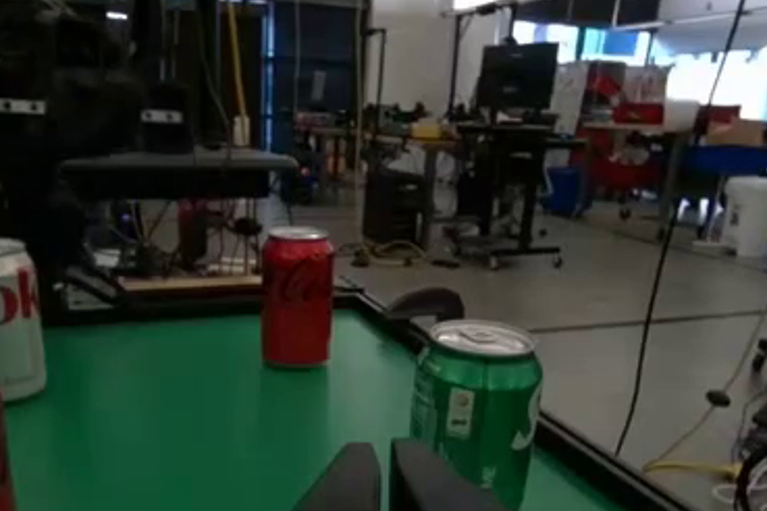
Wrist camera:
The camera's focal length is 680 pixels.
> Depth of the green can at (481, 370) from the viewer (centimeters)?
Close to 33.0 cm.
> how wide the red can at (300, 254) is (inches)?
The red can at (300, 254): about 2.3 in.
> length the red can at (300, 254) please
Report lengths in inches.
About 4.7 in, I think.
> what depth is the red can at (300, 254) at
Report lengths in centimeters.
Approximately 58.2 cm.
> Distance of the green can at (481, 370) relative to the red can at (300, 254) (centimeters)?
I get 28.3 cm.
